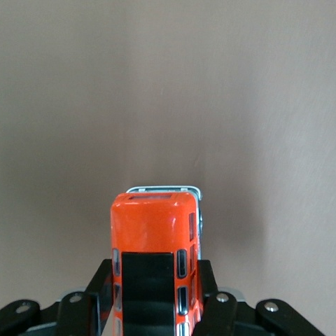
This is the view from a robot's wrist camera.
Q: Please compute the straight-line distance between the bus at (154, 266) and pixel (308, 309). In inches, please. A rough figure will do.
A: approximately 5in
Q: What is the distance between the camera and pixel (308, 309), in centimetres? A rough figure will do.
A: approximately 18cm
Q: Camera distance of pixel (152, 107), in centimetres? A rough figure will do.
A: approximately 20cm
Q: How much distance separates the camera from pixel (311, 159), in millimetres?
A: approximately 176mm
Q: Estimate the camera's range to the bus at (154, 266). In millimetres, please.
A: approximately 129mm
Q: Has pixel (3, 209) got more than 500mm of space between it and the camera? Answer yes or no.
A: no
